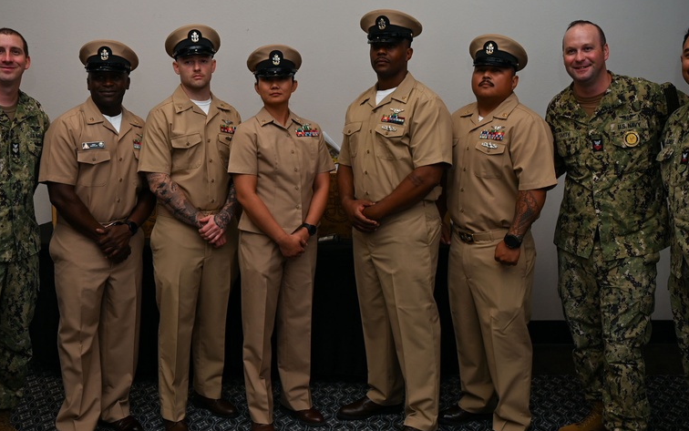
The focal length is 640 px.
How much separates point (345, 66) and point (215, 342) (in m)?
2.13

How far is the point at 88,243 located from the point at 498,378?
1.89m

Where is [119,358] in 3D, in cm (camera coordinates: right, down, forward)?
(-104, 66, 296)

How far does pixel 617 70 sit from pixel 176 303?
315 centimetres

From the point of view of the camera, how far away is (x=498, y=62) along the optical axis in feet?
8.97

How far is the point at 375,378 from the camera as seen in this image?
311cm

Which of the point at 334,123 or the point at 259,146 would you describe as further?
the point at 334,123

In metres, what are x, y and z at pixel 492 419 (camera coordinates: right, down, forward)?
(0.70, 0.96, 3.00)

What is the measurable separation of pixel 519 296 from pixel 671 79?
229 cm

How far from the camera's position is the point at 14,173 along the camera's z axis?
2.72 meters

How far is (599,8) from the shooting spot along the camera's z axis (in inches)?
161

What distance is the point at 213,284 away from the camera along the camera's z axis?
299 cm

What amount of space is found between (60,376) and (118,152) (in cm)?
159

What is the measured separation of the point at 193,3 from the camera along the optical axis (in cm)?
430

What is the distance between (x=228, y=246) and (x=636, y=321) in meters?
1.81

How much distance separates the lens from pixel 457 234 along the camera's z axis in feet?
9.61

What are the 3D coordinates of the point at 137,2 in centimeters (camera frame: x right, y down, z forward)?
(-141, -145, 433)

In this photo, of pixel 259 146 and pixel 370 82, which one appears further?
pixel 370 82

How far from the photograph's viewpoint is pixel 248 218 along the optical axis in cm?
289

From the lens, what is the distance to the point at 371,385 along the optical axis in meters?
3.17
